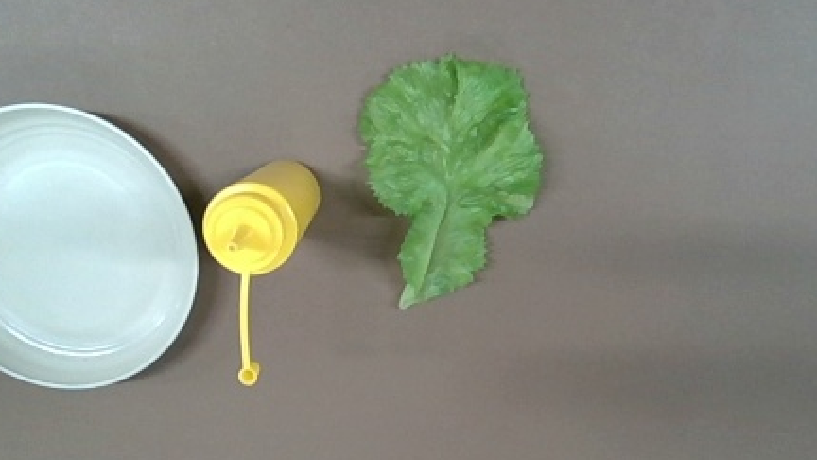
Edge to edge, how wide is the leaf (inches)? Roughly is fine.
4 in.
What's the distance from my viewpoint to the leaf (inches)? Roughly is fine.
19 in.
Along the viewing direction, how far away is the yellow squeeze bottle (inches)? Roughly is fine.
14 in.
